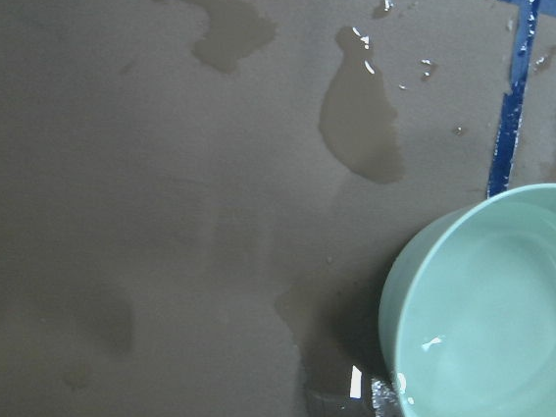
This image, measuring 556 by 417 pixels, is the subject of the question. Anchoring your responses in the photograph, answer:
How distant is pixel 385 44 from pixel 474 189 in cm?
7.6

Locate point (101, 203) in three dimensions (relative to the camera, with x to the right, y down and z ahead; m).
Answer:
(-0.069, -0.002, 0.181)

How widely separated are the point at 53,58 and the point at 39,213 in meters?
0.059

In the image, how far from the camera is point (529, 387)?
0.207 m

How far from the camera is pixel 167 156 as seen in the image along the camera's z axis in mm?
184

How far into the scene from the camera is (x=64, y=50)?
0.574 feet

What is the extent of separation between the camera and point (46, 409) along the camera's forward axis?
0.183 meters

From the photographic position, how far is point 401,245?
202 millimetres

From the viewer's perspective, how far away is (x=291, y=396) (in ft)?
0.650

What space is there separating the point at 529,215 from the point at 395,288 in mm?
68

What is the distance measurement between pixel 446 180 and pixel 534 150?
46mm

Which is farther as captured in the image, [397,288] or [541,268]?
[541,268]

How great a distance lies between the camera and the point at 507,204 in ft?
0.588

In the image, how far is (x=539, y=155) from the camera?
0.687 feet

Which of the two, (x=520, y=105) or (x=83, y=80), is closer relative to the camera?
(x=83, y=80)

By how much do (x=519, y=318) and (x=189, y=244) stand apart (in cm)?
15.1

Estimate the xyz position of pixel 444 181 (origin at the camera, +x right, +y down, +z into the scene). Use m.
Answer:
(0.075, -0.012, 0.203)

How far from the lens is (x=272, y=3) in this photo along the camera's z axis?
186 mm

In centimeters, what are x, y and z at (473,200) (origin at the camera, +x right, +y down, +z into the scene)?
(8.9, -0.4, 20.6)

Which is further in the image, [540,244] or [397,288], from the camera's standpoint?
[540,244]
